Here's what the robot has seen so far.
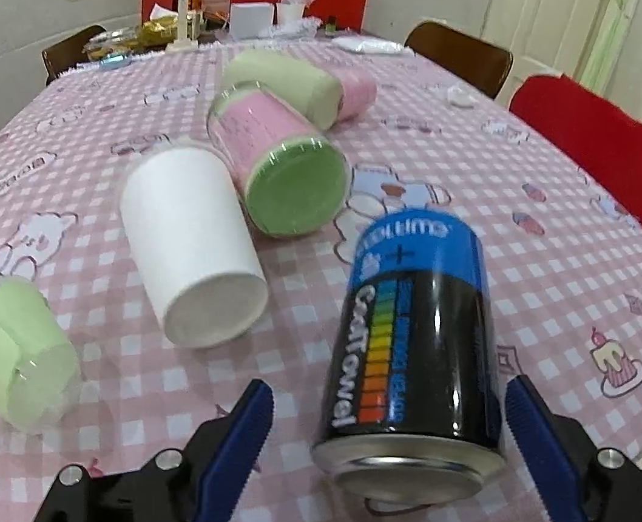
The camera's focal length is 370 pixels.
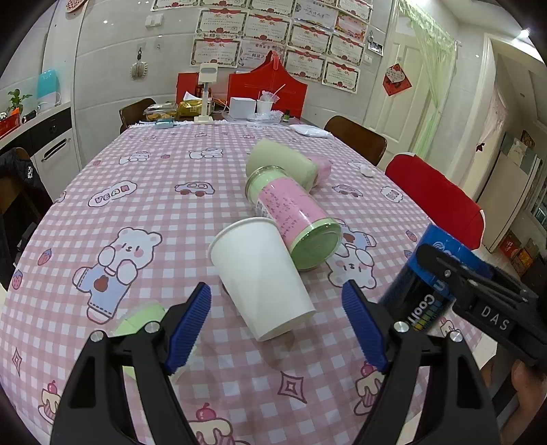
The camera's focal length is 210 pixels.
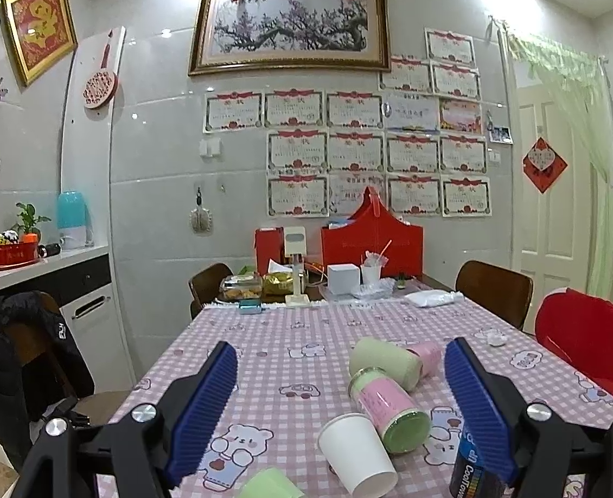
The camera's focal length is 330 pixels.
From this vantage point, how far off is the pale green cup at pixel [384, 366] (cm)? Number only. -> 49.0
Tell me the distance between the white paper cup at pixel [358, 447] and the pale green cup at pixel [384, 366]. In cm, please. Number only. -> 20.0
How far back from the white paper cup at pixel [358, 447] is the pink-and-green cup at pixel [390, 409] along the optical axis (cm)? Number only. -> 5.7
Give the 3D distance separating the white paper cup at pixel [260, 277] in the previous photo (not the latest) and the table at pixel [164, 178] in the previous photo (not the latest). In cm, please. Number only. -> 29.4
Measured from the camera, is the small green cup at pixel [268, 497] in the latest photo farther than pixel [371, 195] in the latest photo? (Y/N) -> N
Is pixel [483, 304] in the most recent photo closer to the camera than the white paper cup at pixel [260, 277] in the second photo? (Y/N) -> N
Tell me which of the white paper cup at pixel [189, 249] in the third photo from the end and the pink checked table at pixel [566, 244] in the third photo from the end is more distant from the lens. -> pink checked table
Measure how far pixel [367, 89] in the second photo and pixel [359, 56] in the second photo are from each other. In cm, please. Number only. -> 26.8
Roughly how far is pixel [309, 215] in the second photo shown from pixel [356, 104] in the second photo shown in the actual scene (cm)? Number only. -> 148.4
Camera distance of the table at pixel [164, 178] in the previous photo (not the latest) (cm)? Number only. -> 33.7
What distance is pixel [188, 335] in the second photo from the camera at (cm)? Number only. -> 8.0
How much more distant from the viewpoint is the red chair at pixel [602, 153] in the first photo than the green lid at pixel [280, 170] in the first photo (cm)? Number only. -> 31.5
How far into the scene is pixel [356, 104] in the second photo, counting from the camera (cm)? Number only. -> 126.2
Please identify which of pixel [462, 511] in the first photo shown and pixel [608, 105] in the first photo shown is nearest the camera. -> pixel [462, 511] in the first photo shown
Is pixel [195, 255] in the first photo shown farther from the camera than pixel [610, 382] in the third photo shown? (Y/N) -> N
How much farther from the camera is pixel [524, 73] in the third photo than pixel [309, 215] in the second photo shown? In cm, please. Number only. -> 126.4
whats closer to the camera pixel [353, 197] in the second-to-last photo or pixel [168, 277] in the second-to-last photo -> pixel [168, 277] in the second-to-last photo
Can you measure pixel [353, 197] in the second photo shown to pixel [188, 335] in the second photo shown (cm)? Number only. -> 39.8
